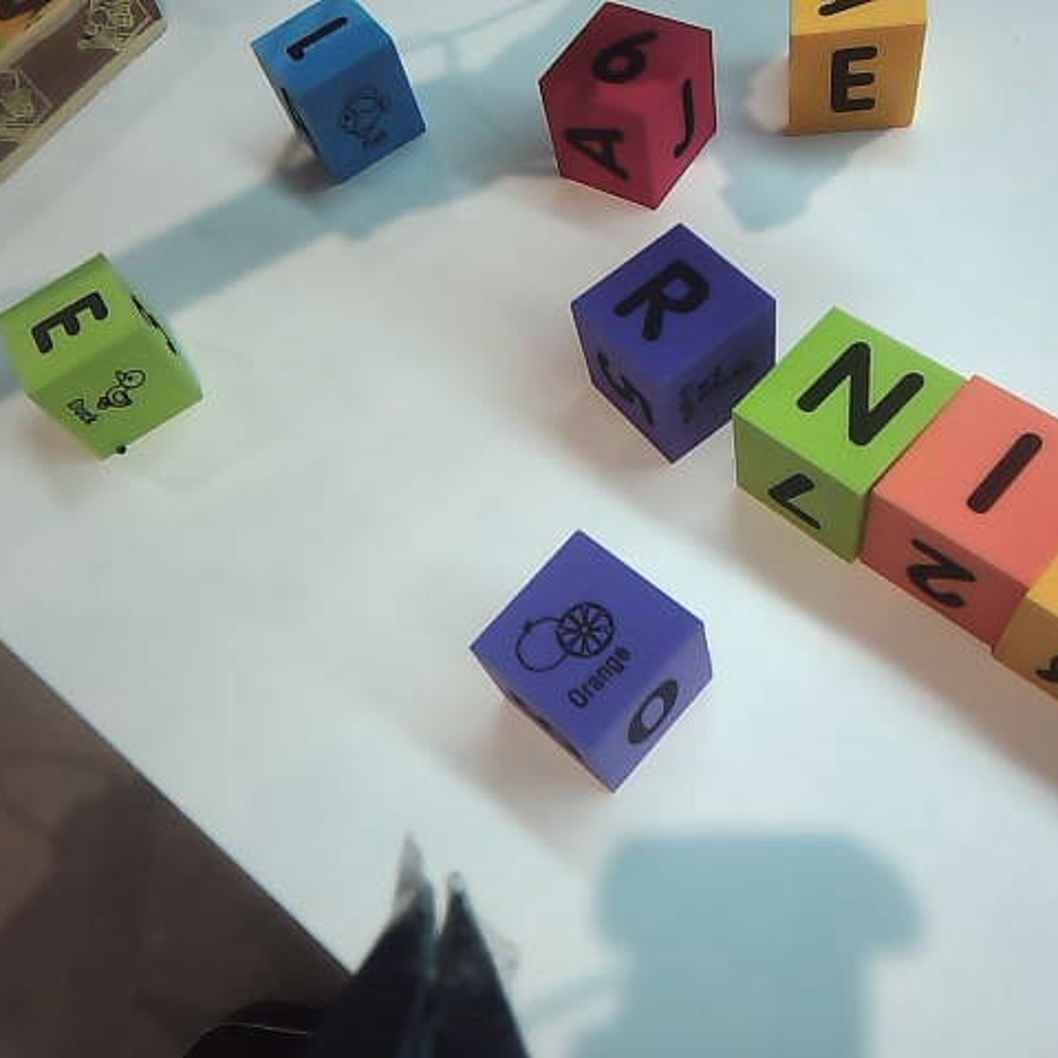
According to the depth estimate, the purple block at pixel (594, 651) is 30 centimeters from the camera.
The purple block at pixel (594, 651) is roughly 7 centimeters across.
